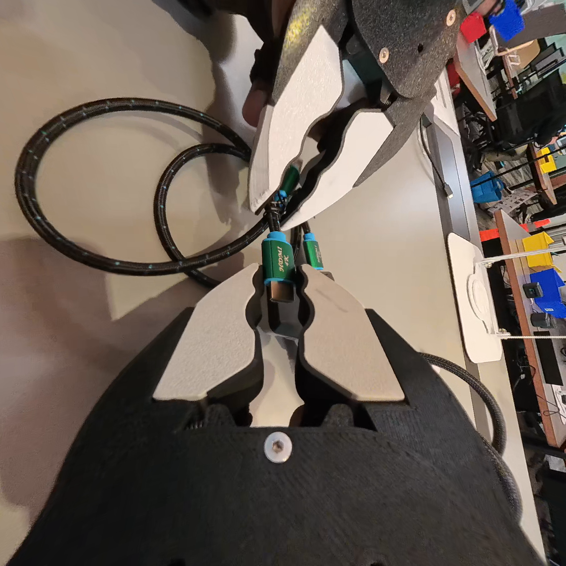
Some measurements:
[request] does the surface at [501, 276] exceed 300 centimeters in distance from the camera
[reply] no
[request] I'm wondering how far the surface at [501, 276] is from the surface at [354, 147]. Report lengths in centimeters. Just the number.
[reply] 180.1
[request] The surface at [451, 332] to the surface at [31, 159], how far? Report lengths in centimeters. Just the number.
[reply] 47.8
[request] Which would the camera see as farther away: the surface at [451, 332] or the surface at [531, 139]?
[reply] surface at [531, 139]
[request] which one closer to camera, the surface at [31, 159] or the surface at [103, 159]?
[reply] surface at [31, 159]
[request] What's the distance from my viewpoint to the surface at [269, 513]? Report lengths in centimeters. Just the number.
[reply] 4.1
[request] Say the depth of the surface at [354, 147]. Report lengths in centimeters. Just the number.
[reply] 14.5
